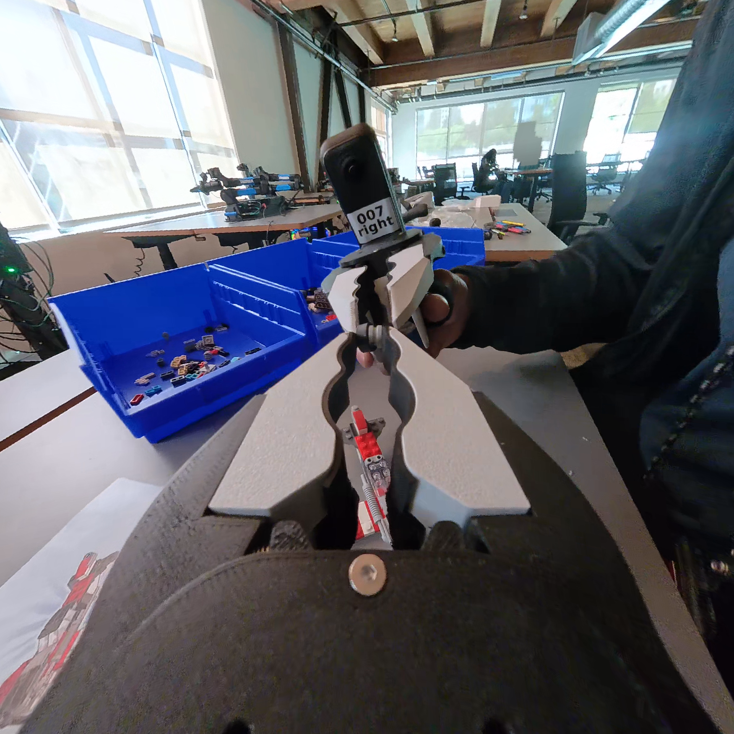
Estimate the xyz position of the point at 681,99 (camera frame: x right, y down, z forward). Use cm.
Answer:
(24.2, -20.5, 23.7)

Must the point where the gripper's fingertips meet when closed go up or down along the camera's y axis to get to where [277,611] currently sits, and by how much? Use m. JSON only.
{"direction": "down", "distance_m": 0.053}

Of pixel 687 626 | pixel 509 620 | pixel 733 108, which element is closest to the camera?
pixel 509 620

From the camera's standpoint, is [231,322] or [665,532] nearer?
[665,532]

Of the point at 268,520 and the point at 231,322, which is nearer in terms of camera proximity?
the point at 268,520

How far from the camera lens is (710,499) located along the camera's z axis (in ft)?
0.666

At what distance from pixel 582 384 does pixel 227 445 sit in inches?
15.33

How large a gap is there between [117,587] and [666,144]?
1.343 ft

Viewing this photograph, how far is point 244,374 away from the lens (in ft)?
1.118

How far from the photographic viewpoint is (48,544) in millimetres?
229

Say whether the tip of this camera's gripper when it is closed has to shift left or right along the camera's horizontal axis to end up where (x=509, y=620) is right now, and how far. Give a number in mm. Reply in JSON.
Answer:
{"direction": "right", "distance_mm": 21}

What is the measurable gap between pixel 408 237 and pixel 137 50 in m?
4.061

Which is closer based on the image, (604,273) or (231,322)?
(604,273)

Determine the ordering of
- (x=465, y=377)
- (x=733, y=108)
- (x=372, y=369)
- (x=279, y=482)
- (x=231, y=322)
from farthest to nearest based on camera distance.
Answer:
1. (x=231, y=322)
2. (x=372, y=369)
3. (x=465, y=377)
4. (x=733, y=108)
5. (x=279, y=482)

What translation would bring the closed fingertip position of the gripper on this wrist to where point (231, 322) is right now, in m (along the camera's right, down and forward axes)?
(-0.235, -0.061, 0.379)

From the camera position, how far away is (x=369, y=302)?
0.221m

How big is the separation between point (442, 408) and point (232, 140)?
15.752 ft

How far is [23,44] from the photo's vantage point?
196.2 centimetres

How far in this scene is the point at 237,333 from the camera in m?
0.516

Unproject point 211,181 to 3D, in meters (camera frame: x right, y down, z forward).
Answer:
(-1.047, -1.250, 2.070)

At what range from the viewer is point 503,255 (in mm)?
895

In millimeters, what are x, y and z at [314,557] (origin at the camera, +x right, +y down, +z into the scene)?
(-9, 32, 53)

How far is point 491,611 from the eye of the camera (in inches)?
1.82

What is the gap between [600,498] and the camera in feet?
0.762

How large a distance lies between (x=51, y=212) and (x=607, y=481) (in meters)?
3.300

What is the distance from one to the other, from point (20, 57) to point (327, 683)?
353.9cm

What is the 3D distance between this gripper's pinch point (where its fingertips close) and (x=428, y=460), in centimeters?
8.9
